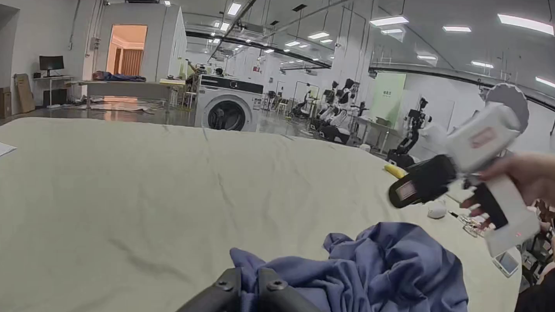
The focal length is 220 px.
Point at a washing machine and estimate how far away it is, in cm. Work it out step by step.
Pixel: (228, 101)
Endpoints: (197, 100), (260, 109)
Size in pixels = √((260 - 197)² + (109 - 100)²) = 64 px
Actual size ≈ 57.9 cm
Depth = focal length × actual size / size in pixels = 220 × 57.9 / 64 = 199.0 cm
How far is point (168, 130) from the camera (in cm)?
83.3
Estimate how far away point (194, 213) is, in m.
0.353
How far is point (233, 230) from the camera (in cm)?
33.4
